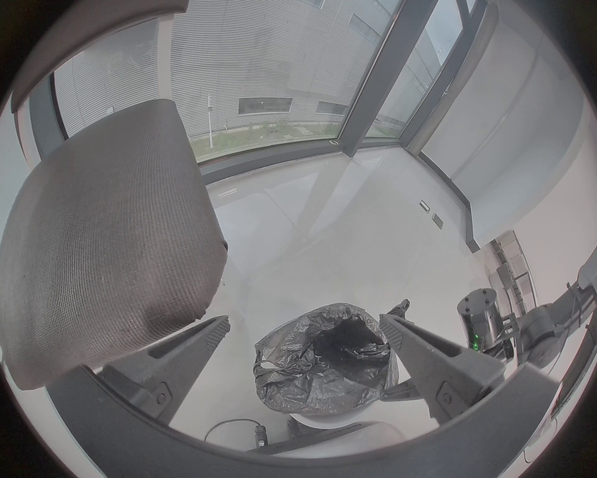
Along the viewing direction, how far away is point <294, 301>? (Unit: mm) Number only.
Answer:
485
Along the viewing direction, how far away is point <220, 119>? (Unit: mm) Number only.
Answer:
497
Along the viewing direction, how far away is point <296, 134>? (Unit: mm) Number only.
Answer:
811
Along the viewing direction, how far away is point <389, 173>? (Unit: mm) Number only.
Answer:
1185
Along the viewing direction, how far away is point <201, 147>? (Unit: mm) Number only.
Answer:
531
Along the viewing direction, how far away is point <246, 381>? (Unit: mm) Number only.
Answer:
330
